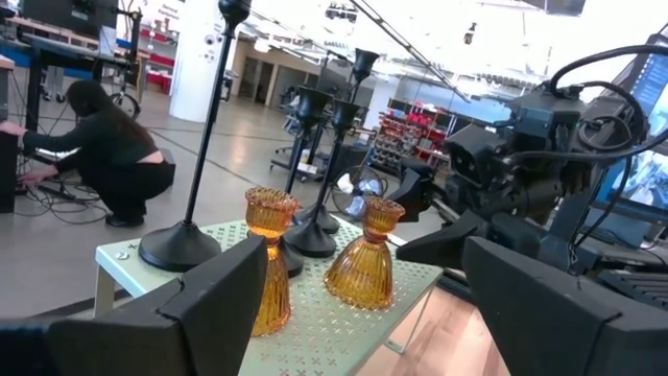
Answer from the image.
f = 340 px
What distance is the spot at pixel 511,148 from the camera at? Answer in a sentence.
The estimated depth of the spot at pixel 511,148 from the camera is 0.32 m.

What distance is the spot at pixel 76,56 from the camera at? Answer in a sentence.
The estimated depth of the spot at pixel 76,56 from the camera is 2.46 m.

What distance is the spot at pixel 458,167 from the camera at? Answer in a sentence.
The estimated depth of the spot at pixel 458,167 from the camera is 0.33 m.

What distance is the spot at pixel 158,27 from the camera at? Answer in a sentence.
The estimated depth of the spot at pixel 158,27 from the camera is 5.01 m.

What distance is the spot at pixel 401,31 from the camera at? Answer in a sentence.
The estimated depth of the spot at pixel 401,31 from the camera is 5.01 m.

What distance is the spot at pixel 271,60 from the camera at? Answer in a sentence.
The estimated depth of the spot at pixel 271,60 from the camera is 5.61 m.

How far off is the spot at pixel 361,355 from whoever took this picture? Answer in a sentence.
The spot at pixel 361,355 lies at roughly 0.24 m from the camera.

I'm wondering how far the spot at pixel 271,60 is from the spot at pixel 76,56. Answer in a sentence.
Taking depth into account, the spot at pixel 76,56 and the spot at pixel 271,60 are 3.47 m apart.

